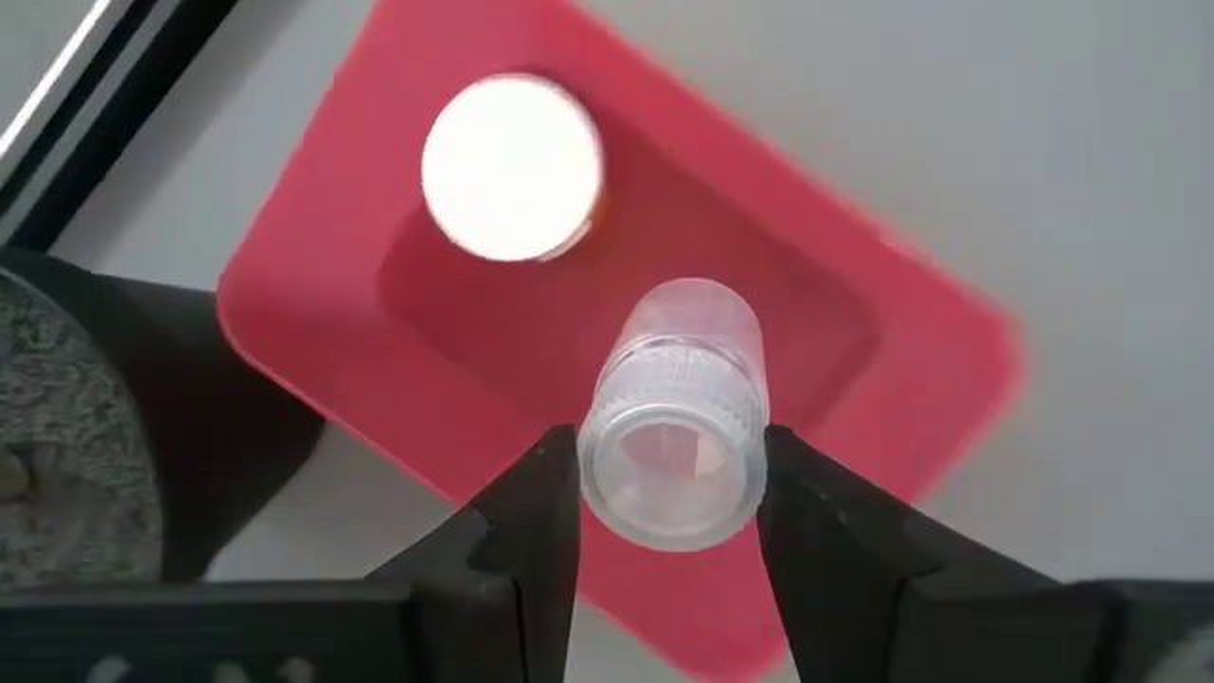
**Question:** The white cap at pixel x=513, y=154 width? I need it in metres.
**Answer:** About 0.050 m across.

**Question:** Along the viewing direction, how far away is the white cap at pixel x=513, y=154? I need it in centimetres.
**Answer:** About 16.9 cm from the camera.

